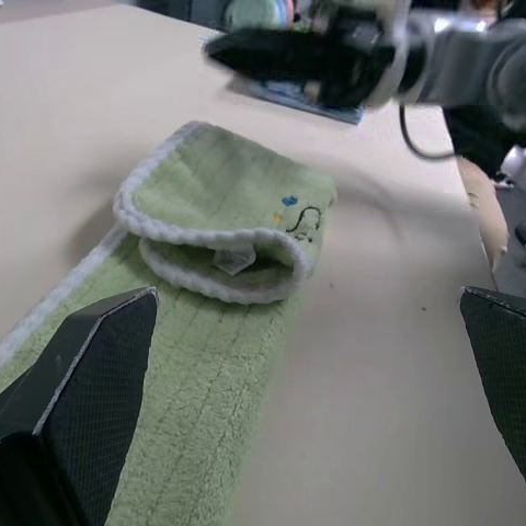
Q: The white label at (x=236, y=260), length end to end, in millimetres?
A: 22 millimeters
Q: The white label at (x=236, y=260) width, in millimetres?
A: 13 millimeters
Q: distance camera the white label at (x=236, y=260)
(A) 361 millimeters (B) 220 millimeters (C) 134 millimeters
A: (B) 220 millimeters
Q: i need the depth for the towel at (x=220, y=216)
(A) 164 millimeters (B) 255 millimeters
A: (B) 255 millimeters
